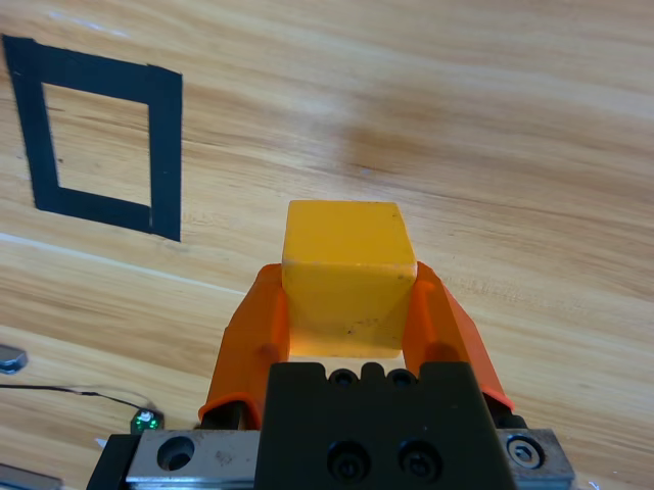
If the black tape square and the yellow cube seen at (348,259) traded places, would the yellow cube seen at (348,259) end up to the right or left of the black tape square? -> Left
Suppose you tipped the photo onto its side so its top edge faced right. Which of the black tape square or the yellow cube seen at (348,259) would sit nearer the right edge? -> The black tape square
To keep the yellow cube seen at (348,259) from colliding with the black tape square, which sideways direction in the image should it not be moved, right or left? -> Left
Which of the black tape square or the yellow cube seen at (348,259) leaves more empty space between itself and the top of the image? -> The yellow cube
